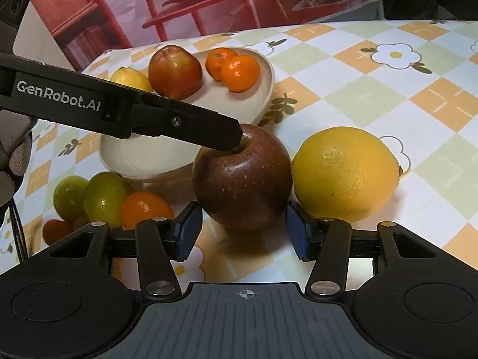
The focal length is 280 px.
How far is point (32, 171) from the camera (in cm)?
35.2
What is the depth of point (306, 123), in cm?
23.8
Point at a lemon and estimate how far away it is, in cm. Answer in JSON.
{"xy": [128, 77], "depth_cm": 28.3}
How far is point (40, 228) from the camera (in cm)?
25.5
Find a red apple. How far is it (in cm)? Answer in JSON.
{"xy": [242, 187], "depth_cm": 12.9}
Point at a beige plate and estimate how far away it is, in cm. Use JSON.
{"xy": [140, 158], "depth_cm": 27.1}
